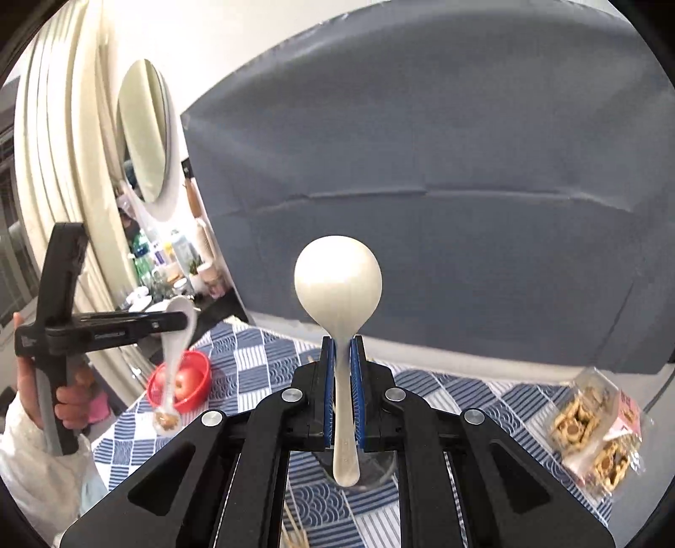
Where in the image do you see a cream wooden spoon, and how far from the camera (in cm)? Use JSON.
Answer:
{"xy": [338, 274], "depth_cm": 12.3}

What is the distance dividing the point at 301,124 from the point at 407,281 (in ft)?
1.048

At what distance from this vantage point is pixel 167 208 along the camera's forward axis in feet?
2.480

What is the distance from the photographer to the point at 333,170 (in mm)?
390

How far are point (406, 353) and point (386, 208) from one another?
0.294 meters

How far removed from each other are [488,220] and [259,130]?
42.2 cm

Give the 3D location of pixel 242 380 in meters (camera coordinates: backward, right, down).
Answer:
(-0.514, -0.206, 0.219)

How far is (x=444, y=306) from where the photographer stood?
16.38 inches

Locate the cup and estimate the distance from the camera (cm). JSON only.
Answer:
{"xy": [380, 468], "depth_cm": 26.1}

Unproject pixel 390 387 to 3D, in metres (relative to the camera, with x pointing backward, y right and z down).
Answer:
(-0.087, 0.019, 0.038)

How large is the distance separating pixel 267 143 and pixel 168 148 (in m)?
0.435

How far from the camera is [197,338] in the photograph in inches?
25.94

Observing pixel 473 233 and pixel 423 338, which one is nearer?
pixel 473 233

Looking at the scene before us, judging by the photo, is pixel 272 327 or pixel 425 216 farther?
pixel 272 327

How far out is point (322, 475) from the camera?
30.8cm

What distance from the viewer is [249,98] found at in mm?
388

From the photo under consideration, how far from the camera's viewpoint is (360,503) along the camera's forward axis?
0.259 meters

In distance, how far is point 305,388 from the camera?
0.285 ft

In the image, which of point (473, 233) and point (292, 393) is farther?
point (473, 233)
